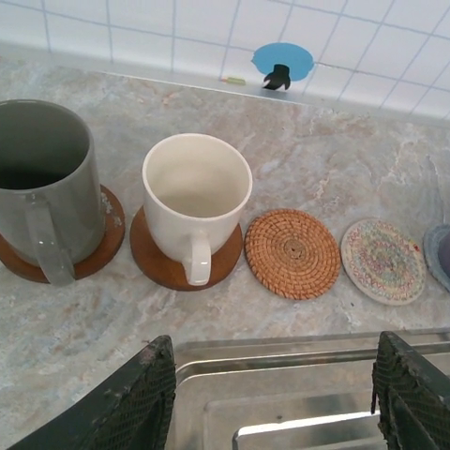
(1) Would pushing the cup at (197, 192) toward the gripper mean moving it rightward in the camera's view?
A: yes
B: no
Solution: A
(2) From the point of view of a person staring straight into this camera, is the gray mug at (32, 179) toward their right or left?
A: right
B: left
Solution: A
